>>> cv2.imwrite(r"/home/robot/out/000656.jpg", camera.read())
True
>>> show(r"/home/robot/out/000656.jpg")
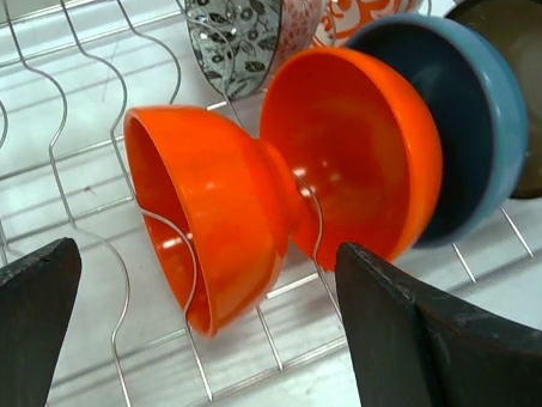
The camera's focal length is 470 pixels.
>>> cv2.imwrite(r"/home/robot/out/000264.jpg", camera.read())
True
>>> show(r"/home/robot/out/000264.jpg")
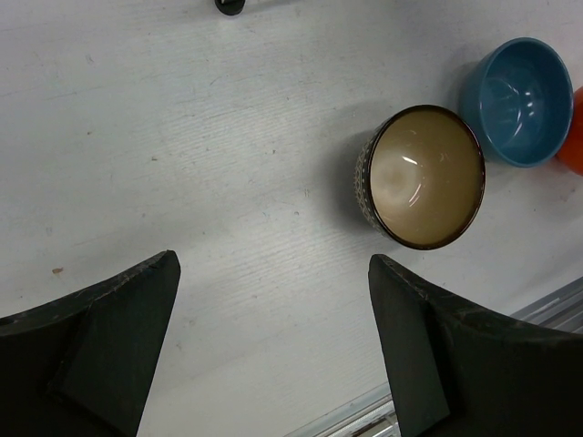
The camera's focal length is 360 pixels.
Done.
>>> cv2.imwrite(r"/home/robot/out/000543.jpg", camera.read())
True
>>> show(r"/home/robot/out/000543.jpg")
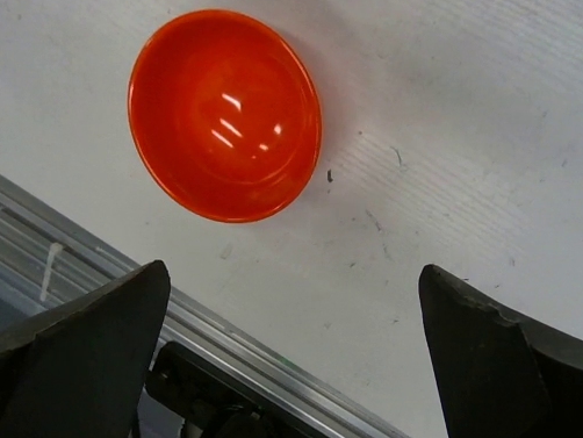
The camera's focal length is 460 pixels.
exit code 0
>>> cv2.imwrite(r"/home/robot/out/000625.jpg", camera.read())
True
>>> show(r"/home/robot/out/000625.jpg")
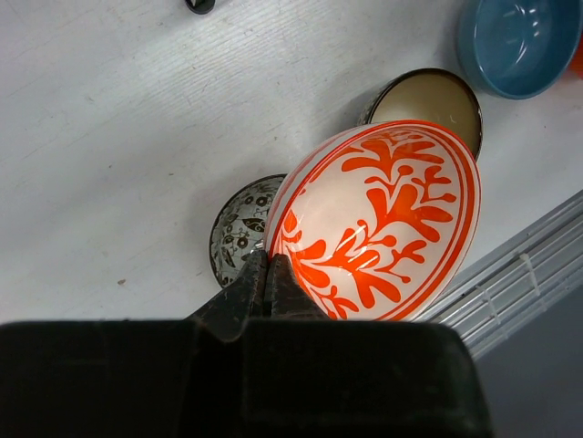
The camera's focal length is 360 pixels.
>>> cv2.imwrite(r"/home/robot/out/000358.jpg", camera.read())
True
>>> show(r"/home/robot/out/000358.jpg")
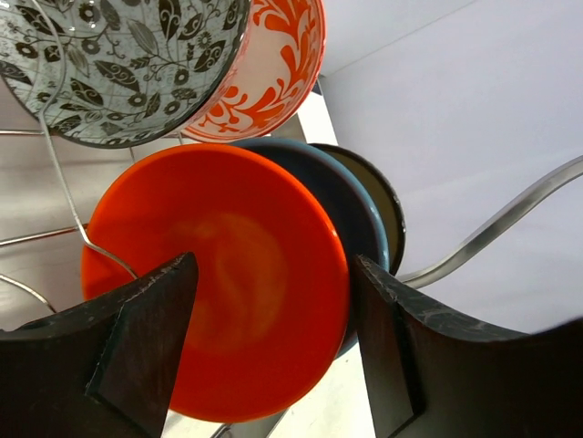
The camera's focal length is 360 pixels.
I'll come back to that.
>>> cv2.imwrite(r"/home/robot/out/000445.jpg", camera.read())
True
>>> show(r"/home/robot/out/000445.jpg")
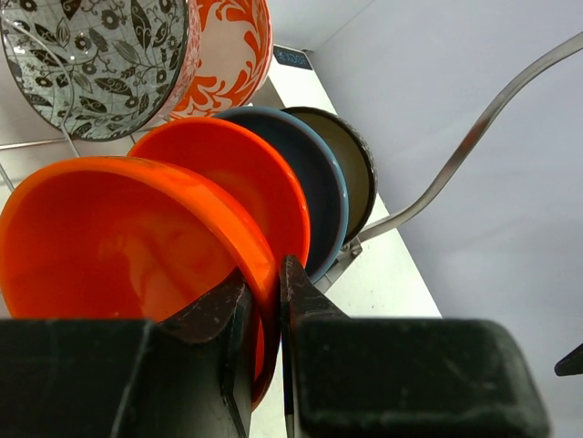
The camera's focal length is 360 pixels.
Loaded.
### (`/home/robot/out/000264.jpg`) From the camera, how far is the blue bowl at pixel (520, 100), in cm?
36.5 centimetres

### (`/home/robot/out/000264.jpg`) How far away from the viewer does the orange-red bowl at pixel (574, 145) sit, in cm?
34.6 centimetres

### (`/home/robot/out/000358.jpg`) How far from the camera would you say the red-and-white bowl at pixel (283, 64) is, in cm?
23.3 centimetres

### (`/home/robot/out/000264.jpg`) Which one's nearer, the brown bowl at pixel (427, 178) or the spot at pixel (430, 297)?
The spot at pixel (430, 297)

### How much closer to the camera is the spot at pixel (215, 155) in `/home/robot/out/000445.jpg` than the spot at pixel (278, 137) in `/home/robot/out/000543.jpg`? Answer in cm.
7.9 centimetres

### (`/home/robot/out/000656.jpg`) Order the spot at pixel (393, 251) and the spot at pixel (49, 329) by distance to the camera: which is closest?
The spot at pixel (49, 329)

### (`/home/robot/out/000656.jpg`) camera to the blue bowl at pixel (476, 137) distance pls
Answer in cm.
20.6 centimetres

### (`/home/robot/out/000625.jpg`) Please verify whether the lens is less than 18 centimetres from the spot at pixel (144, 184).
No

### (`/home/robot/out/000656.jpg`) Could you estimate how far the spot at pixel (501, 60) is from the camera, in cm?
20.7 centimetres

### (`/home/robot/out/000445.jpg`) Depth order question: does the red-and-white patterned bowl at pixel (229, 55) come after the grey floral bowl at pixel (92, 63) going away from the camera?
Yes

